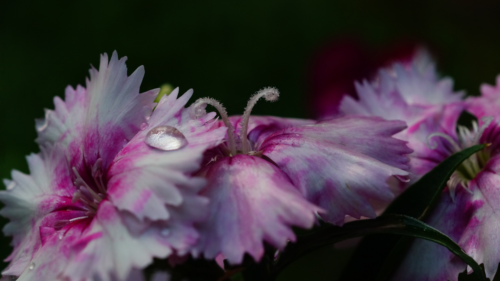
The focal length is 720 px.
depth from camera for the reflective water bead seen at 165,138
Approximately 70 millimeters
What's the distance from my viewpoint to the veined petal seen at 341,162?
Approximately 72 millimeters
How far into the scene is the spot at pixel 117,107, counting from the camera?
Approximately 76 millimeters
